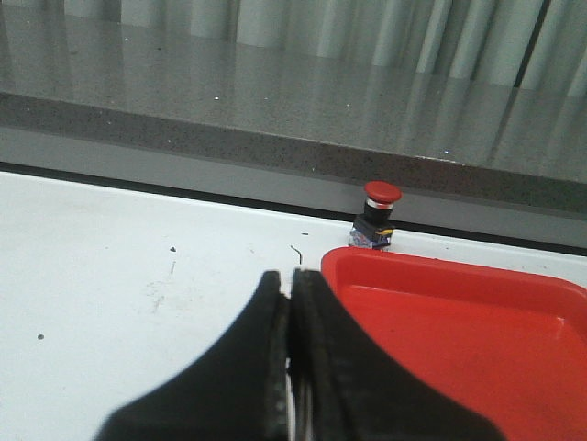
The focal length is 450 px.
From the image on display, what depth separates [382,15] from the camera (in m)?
1.051

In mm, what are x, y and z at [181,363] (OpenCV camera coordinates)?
(-80, 115, 319)

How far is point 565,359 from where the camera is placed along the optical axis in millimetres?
380

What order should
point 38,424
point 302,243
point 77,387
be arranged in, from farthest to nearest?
point 302,243
point 77,387
point 38,424

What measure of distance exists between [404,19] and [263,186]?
2.397ft

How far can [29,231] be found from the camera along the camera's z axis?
43.5 centimetres

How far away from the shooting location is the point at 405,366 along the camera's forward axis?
1.133 feet

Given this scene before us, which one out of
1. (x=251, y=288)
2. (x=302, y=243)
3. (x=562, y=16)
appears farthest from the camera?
(x=562, y=16)

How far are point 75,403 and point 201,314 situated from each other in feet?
0.359

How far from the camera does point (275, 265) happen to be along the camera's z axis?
0.442 m

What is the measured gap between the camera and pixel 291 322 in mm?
111

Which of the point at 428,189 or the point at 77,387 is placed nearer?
the point at 77,387

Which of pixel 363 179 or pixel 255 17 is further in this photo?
pixel 255 17

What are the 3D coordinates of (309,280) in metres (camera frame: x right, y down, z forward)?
(0.004, 0.020, 0.113)

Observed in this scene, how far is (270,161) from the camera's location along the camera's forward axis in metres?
0.522

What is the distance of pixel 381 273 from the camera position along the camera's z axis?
425 millimetres

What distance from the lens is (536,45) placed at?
1.066 m

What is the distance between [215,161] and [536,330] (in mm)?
369

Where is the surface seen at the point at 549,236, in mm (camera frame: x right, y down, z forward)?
(312, 44, 553)

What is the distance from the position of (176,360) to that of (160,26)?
0.983 m

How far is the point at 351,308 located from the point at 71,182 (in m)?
0.361

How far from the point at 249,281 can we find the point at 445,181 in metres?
0.259

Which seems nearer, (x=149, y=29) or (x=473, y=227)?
(x=473, y=227)
